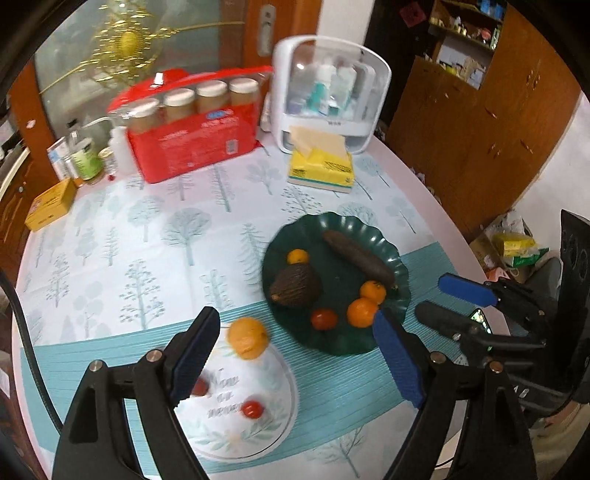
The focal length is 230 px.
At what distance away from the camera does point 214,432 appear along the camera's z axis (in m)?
0.210

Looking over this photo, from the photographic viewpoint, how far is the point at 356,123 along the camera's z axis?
0.454 metres

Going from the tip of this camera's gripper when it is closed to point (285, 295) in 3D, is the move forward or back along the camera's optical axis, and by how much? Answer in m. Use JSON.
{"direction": "forward", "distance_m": 0.151}

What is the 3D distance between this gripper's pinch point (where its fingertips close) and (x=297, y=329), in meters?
0.167

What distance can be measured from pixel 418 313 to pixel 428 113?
2029 millimetres

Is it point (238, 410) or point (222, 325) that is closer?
point (238, 410)

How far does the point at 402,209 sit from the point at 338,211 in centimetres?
16.2

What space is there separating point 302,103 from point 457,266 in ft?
1.732

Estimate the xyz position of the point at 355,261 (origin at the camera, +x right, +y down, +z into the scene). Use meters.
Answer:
(0.090, 0.017, 0.325)

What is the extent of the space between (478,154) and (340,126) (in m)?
1.469

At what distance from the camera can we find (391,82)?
161.9 centimetres

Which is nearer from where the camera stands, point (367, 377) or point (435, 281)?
point (367, 377)

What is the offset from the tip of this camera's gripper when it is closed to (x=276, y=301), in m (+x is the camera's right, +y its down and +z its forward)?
(-0.023, 0.032, 0.158)

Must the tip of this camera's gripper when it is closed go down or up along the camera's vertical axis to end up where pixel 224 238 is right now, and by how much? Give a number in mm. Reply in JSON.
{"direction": "up", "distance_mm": 55}

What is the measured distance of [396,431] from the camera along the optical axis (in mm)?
228

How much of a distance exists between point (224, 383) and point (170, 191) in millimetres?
379

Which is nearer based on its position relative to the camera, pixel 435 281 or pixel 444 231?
pixel 435 281

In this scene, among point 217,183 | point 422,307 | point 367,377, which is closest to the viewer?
point 422,307

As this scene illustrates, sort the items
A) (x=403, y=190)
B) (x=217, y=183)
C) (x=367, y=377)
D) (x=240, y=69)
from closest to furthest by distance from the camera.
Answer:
1. (x=367, y=377)
2. (x=240, y=69)
3. (x=217, y=183)
4. (x=403, y=190)

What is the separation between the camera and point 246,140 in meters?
0.464

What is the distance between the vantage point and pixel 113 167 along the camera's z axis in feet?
1.363

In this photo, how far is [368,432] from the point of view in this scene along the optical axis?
228mm

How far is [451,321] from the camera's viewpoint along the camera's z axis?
0.388 feet

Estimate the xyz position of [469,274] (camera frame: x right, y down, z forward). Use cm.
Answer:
(39.4, 5.5, 39.5)

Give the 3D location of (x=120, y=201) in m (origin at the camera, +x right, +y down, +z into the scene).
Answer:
(-0.386, -0.107, 0.387)

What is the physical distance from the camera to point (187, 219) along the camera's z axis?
0.382 m

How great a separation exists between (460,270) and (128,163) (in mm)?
811
